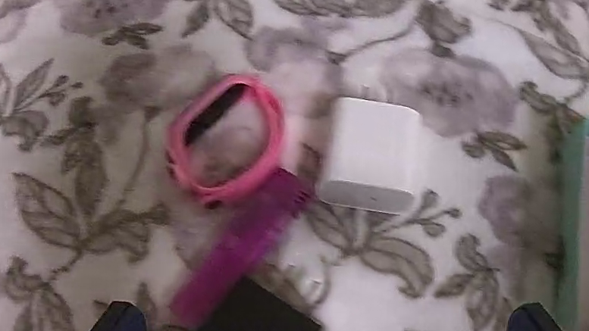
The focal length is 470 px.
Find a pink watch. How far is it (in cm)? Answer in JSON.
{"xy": [230, 91], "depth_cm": 21.9}
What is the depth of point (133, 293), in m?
0.19
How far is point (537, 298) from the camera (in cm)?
19.7
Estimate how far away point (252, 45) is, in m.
0.25
